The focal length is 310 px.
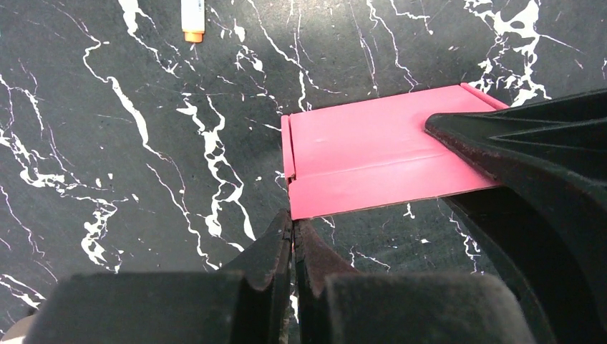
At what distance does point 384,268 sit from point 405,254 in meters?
0.023

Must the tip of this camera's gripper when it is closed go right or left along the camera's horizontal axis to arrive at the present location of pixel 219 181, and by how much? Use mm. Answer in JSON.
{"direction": "left", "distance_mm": 57}

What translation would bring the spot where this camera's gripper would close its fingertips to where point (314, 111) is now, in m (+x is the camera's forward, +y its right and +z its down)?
(0.058, 0.014, -0.060)

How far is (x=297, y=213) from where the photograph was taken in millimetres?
131

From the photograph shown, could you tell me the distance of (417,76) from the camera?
208 mm

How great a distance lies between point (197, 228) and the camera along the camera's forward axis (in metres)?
0.252

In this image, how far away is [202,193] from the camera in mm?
239

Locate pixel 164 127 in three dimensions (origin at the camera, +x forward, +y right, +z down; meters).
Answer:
(0.217, -0.094, -0.033)

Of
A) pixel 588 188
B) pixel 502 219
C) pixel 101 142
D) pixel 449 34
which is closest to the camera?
pixel 588 188

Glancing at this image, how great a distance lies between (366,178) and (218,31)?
134 mm

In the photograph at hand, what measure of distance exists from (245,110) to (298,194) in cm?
10.1

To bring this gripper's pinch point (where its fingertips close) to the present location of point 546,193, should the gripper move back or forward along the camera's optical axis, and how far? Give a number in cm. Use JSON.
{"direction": "back", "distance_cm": 5.4}

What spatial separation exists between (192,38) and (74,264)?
0.219 metres

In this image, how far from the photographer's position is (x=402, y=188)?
132 millimetres

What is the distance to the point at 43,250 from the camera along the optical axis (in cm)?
25.7

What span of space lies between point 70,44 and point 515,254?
0.266 m

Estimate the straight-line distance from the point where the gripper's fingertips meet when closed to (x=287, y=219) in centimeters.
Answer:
2.5

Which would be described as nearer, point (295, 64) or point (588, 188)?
point (588, 188)

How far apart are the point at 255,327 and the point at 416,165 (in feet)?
0.362

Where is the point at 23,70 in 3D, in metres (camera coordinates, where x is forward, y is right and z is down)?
(0.198, -0.178, -0.068)

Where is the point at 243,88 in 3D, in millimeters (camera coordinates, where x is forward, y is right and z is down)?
(208, -37, -58)

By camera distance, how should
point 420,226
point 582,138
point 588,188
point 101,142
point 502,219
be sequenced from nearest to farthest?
point 588,188
point 582,138
point 502,219
point 101,142
point 420,226

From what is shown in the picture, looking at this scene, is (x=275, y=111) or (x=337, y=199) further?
(x=275, y=111)

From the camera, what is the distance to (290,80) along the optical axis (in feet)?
0.678

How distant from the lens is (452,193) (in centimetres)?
13.2

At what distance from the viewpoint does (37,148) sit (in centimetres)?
22.0

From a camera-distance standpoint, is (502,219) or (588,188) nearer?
(588,188)
